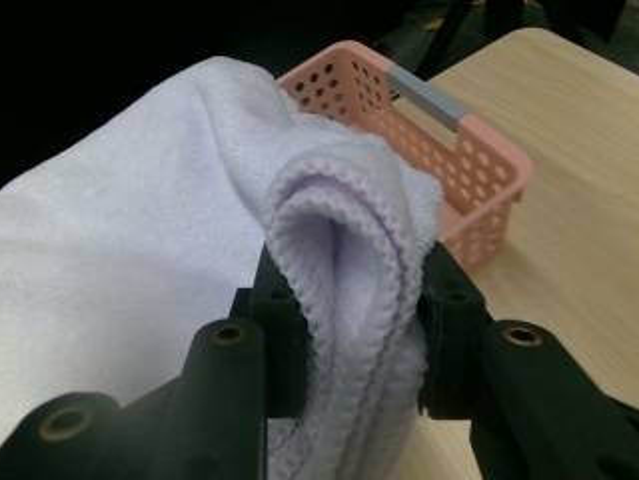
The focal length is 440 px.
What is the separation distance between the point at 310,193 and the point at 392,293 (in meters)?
0.024

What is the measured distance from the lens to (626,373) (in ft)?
0.826

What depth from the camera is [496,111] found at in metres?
0.386

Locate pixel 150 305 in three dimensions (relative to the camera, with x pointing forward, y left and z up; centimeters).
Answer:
(13.2, 5.2, -2.0)

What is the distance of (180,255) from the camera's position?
0.476 ft

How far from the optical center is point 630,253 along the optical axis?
0.287 m

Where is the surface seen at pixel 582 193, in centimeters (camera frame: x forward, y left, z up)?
(32.1, -19.2, 3.4)

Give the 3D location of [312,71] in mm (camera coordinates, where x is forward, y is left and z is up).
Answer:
(372, 6, 145)

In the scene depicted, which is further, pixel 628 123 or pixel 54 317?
pixel 628 123

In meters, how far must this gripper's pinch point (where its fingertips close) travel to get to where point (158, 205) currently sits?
0.082

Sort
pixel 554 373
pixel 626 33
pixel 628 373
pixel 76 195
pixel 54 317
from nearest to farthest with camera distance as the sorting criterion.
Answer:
pixel 554 373 < pixel 54 317 < pixel 76 195 < pixel 628 373 < pixel 626 33

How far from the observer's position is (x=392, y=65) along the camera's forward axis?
33.2 cm

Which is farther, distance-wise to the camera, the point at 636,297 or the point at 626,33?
the point at 626,33

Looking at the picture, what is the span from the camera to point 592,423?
0.053m

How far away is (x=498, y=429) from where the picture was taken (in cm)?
6.7

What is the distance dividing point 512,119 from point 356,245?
13.66 inches

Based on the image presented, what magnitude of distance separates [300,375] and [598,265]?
0.920 feet

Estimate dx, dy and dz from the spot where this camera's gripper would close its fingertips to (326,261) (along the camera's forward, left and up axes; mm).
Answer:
(-24, 5, 2)

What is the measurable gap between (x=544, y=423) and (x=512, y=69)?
1.407ft

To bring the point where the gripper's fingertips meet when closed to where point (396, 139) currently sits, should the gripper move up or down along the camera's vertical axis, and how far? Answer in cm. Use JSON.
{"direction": "up", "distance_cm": 9.3}

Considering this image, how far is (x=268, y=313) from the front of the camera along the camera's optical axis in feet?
0.251

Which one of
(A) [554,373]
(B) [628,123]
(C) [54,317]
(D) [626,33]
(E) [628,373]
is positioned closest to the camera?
(A) [554,373]

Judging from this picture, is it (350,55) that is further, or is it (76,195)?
(350,55)

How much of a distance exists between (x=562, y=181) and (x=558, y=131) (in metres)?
0.052

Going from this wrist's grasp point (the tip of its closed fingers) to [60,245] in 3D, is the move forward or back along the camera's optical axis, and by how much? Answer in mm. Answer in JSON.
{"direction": "forward", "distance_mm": 38}

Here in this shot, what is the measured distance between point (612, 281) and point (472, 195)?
103 mm

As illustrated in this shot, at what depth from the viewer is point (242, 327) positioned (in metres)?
0.072
